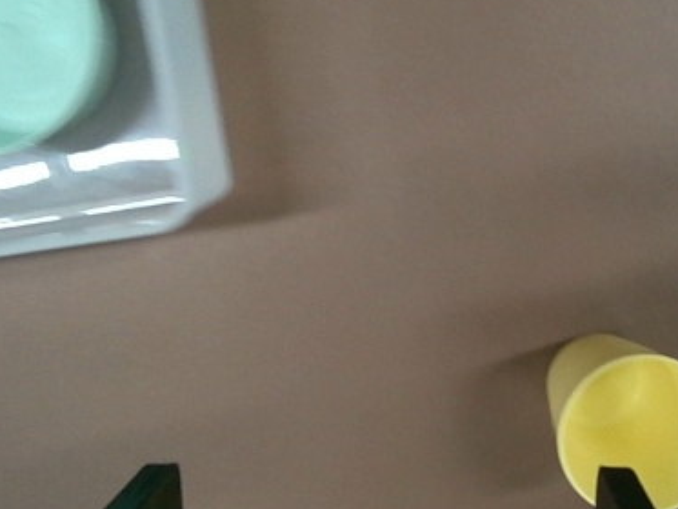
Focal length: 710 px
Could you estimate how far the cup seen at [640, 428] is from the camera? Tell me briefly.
Close to 359 millimeters.
